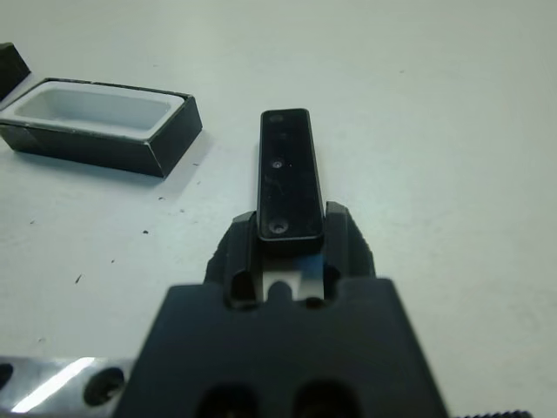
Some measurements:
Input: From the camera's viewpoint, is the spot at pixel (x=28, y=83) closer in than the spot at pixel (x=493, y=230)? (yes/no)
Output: no
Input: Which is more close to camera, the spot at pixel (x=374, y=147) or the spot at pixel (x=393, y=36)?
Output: the spot at pixel (x=374, y=147)
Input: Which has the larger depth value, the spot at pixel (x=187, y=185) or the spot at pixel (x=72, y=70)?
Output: the spot at pixel (x=72, y=70)
